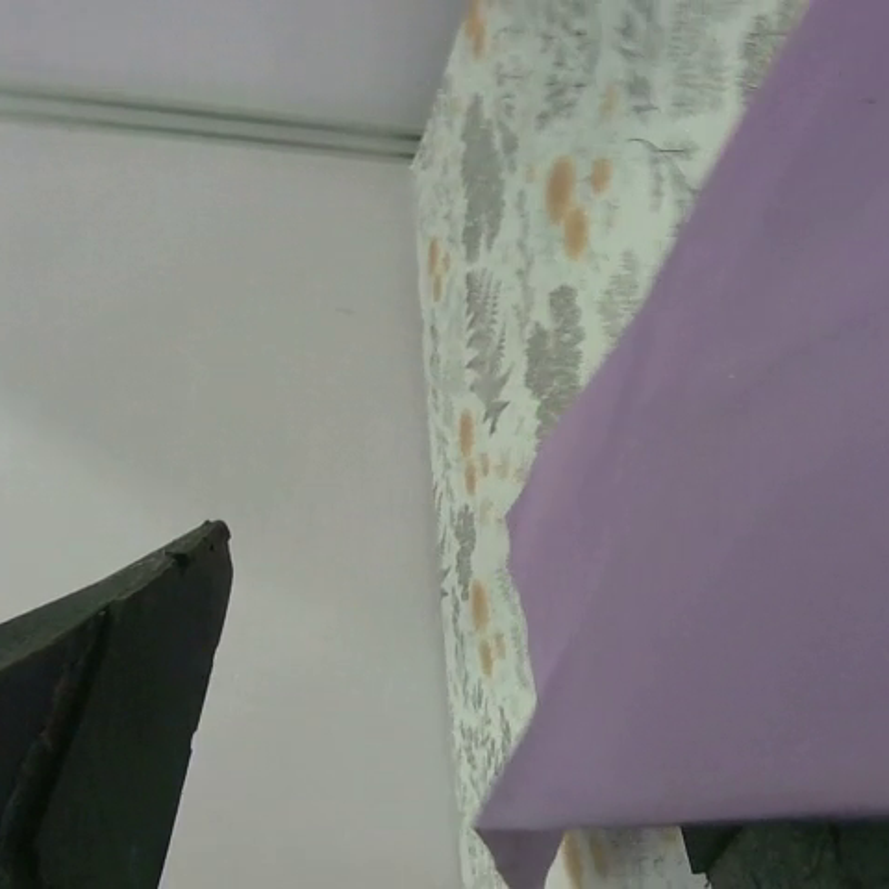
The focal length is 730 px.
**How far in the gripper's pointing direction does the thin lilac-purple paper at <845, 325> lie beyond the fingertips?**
9.1 cm.

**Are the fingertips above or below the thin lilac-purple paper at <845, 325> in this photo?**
Below.

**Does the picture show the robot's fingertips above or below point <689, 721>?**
Above.

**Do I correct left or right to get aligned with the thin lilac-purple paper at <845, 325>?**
Right.

